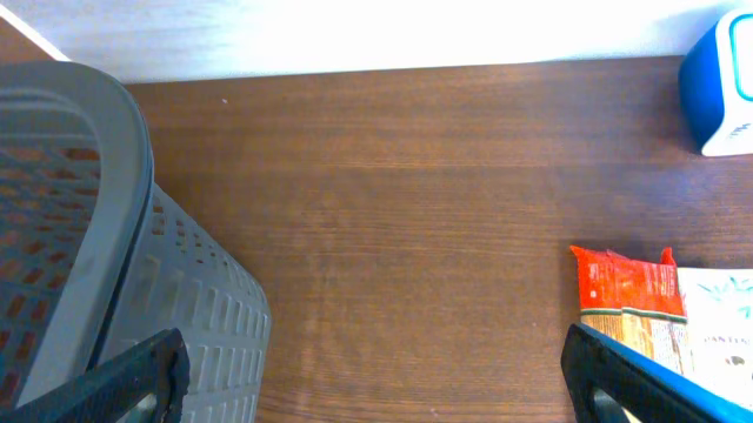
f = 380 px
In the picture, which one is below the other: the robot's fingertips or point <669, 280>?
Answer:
the robot's fingertips
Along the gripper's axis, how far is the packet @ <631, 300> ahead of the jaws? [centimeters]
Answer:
20.1 cm
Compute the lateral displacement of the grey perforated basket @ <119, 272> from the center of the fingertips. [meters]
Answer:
left by 0.095 m
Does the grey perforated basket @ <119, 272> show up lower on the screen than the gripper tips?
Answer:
nope
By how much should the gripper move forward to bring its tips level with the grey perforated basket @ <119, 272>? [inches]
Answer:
1.8 in
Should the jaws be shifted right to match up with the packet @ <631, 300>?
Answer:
yep
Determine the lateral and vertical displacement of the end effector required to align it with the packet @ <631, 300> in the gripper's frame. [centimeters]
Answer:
right by 22.8 cm and down by 14.9 cm
